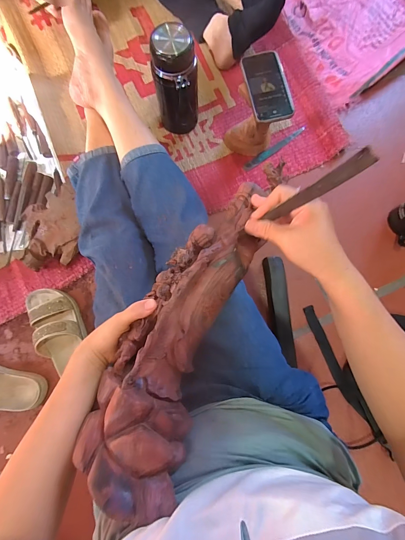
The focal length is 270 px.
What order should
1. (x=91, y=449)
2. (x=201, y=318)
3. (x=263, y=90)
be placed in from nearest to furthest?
(x=91, y=449), (x=201, y=318), (x=263, y=90)

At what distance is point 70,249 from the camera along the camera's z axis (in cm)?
57.5

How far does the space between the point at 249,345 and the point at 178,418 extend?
0.152 meters

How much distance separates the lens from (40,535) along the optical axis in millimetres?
268

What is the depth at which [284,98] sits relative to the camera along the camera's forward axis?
523mm

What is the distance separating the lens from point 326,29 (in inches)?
29.57

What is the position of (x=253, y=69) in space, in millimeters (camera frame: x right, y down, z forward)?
(100, -393, 532)

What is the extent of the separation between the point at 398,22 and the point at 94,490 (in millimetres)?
1223

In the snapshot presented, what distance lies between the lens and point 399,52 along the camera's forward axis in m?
0.700

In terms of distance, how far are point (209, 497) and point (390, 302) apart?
23.73 inches

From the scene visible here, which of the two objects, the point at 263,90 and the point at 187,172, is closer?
the point at 263,90

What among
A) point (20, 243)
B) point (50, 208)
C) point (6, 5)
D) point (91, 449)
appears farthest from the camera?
point (6, 5)

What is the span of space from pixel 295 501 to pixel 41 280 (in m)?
0.632

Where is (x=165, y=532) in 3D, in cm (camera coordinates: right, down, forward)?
(-2.8, 20.3, 20.9)

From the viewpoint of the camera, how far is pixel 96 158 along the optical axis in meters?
0.519

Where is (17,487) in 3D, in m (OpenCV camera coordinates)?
(-0.190, 0.224, 0.278)

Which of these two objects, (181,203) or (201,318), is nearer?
(201,318)

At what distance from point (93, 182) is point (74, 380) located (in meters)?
0.350

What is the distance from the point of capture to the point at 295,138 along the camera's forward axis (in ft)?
2.312

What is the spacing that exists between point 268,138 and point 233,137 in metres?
0.094

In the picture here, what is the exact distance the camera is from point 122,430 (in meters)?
0.285

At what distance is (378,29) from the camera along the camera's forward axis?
29.83 inches

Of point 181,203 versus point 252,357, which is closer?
point 252,357
